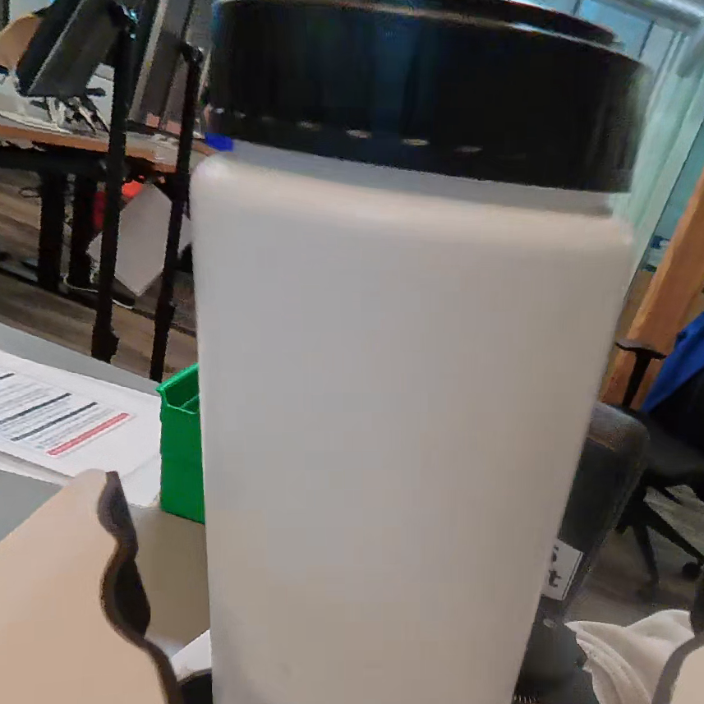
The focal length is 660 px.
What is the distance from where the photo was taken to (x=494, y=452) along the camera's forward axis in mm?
97

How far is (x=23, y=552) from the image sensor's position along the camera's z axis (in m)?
0.100

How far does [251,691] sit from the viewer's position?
11.7 centimetres

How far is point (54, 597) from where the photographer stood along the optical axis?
0.090 m

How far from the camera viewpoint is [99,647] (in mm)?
80

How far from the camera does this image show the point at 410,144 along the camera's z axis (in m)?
0.087

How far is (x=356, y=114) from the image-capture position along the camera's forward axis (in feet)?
0.289

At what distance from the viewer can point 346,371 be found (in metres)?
0.093

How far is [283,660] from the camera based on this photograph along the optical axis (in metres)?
0.111

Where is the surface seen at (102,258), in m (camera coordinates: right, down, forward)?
(-0.414, -0.131, 1.255)
